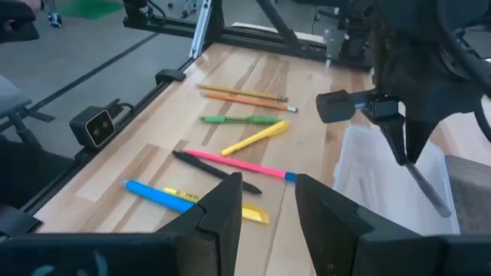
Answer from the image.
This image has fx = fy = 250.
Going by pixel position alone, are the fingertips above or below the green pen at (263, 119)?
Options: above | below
below

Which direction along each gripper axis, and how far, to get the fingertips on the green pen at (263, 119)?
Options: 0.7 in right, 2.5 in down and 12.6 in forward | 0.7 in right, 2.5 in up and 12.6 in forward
0.7 in right, 2.5 in down and 12.6 in forward

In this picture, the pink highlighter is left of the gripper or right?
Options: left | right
right

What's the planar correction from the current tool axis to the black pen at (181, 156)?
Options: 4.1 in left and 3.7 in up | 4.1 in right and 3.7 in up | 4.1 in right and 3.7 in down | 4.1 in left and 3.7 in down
4.1 in left and 3.7 in down

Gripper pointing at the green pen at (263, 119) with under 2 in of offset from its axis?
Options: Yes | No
No

